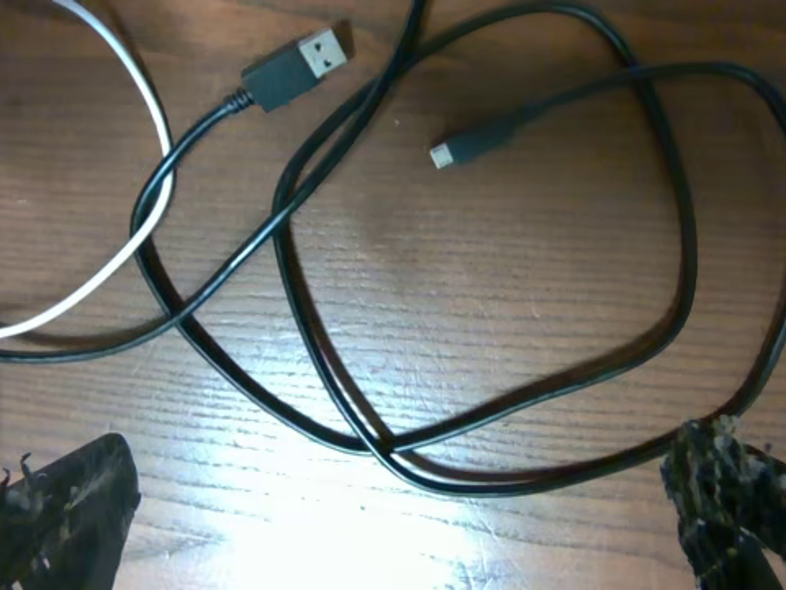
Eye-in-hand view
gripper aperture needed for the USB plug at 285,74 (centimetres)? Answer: 1.5
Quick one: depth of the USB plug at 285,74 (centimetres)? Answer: 17.7
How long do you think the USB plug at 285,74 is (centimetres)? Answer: 3.4
